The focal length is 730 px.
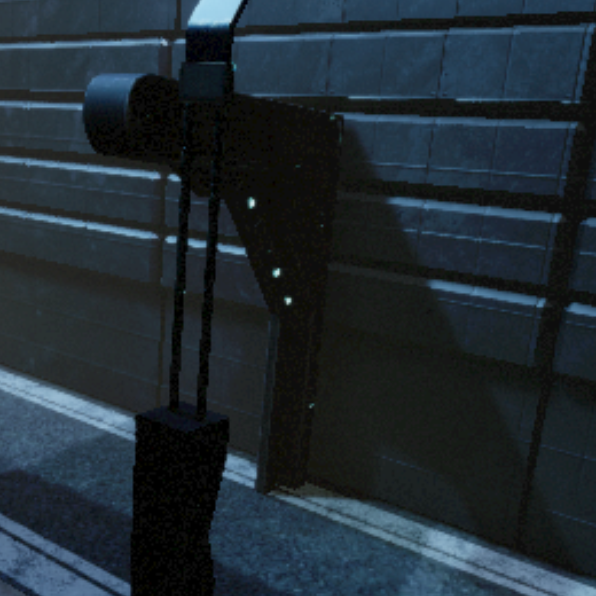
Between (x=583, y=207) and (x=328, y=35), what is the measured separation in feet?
12.3

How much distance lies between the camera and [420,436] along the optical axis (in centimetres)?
936

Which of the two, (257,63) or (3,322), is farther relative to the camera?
(3,322)

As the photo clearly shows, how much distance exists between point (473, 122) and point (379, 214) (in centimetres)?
151

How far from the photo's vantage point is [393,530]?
9018 mm

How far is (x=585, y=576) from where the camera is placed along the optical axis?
8383mm

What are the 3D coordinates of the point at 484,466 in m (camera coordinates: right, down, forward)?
(2.27, 2.09, 8.91)

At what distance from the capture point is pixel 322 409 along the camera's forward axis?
400 inches

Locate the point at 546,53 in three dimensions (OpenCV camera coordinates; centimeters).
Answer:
(257, -250, 800)

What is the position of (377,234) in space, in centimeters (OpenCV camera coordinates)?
(96, -74, 924)

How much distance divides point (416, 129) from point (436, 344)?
8.37 ft

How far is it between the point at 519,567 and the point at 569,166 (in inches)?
179

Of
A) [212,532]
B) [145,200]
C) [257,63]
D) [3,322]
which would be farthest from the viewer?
[3,322]

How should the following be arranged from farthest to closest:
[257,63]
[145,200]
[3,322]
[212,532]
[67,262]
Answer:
[3,322] > [67,262] > [145,200] > [257,63] > [212,532]

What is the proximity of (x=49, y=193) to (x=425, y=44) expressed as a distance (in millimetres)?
7023

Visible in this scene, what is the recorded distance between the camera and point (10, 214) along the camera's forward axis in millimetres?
13299

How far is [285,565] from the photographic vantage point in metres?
7.93

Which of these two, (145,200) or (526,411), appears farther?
(145,200)

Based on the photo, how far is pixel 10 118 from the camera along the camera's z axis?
513 inches

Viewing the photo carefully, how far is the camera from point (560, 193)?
26.3 feet

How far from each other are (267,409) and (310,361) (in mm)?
856

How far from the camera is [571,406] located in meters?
8.30
